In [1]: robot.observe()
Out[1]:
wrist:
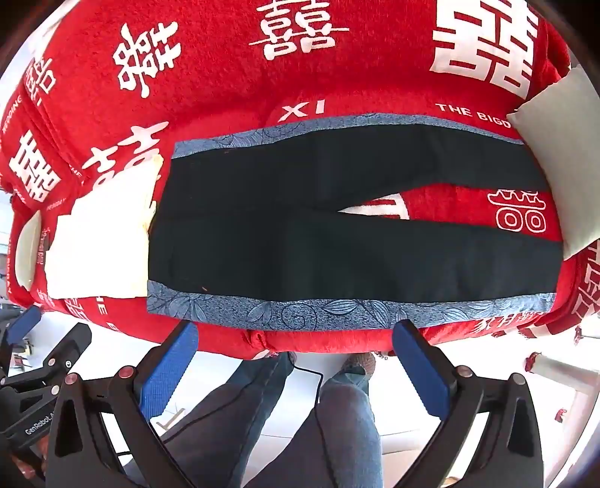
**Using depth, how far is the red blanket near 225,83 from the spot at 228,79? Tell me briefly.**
Roughly 0.012 m.

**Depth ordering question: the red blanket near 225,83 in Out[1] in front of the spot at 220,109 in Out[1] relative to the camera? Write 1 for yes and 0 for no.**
1

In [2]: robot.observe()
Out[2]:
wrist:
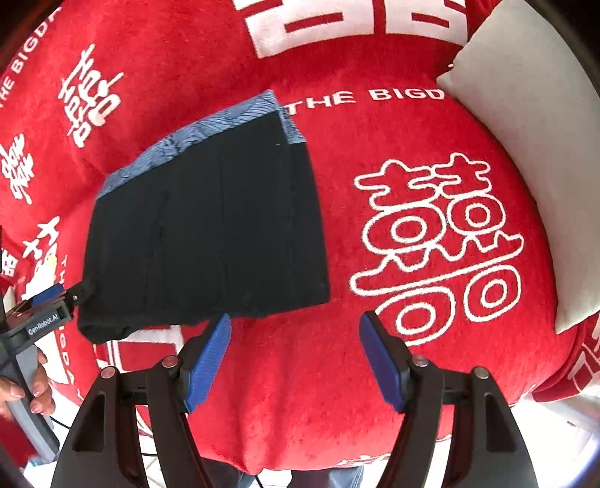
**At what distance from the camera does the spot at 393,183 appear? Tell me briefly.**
It's 0.199 m away.

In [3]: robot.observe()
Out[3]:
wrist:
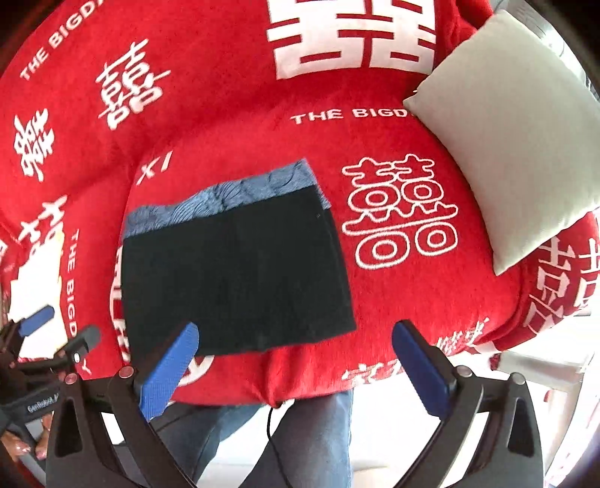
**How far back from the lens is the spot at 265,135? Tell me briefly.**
Estimated at 0.369 m.

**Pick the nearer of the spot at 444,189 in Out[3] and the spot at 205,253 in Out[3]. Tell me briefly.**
It looks like the spot at 205,253 in Out[3] is nearer.

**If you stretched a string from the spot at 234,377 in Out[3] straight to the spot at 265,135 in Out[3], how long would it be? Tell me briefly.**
About 0.393 m.

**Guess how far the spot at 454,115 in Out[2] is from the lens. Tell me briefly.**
Its depth is about 0.205 m.

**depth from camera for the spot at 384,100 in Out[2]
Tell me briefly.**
I'd estimate 0.232 m.

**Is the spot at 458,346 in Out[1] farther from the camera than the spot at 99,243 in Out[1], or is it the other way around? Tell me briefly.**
The spot at 458,346 in Out[1].

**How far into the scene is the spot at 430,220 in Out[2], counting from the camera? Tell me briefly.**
It's about 0.182 m away.

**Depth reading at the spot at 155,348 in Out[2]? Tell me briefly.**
0.216 m.

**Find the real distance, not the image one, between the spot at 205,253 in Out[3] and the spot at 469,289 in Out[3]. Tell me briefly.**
Approximately 0.374 m.

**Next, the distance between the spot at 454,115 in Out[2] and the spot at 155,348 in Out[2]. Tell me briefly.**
Somewhere around 0.468 m.

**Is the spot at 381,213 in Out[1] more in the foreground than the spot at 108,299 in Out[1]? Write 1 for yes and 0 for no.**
1

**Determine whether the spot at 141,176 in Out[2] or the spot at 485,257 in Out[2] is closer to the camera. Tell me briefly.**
The spot at 485,257 in Out[2].

